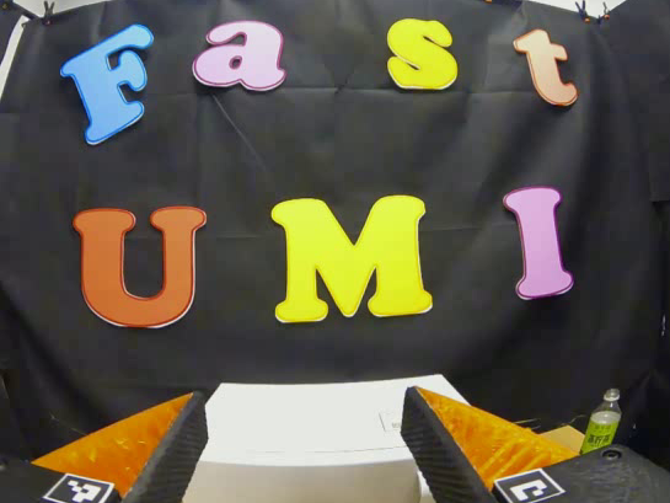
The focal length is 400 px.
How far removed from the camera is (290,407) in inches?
21.27

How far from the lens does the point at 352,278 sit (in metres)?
0.826

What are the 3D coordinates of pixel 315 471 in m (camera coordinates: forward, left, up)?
(0.383, 0.018, -0.285)

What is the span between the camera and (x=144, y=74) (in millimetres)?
774

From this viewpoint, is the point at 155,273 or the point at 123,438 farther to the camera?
the point at 155,273

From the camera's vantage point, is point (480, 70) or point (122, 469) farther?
point (480, 70)

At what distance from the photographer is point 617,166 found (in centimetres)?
83.3

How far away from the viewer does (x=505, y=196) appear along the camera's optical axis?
0.846 meters

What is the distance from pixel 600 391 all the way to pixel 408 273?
2.199ft

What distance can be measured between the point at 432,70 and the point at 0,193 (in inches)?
43.14

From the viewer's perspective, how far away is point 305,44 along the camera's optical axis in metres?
0.845

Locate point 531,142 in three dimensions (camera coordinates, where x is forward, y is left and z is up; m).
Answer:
(0.863, -0.498, 0.300)

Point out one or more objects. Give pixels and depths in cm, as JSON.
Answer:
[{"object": "microwave oven", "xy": [315, 467], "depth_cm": 38.4}, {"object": "green bottle", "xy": [601, 421], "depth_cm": 49.9}]

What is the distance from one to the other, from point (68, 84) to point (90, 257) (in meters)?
0.506

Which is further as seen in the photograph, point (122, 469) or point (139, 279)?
point (139, 279)

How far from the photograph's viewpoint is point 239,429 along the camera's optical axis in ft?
1.507

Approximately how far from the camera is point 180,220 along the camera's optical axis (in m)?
0.780

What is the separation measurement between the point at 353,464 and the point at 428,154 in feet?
2.395
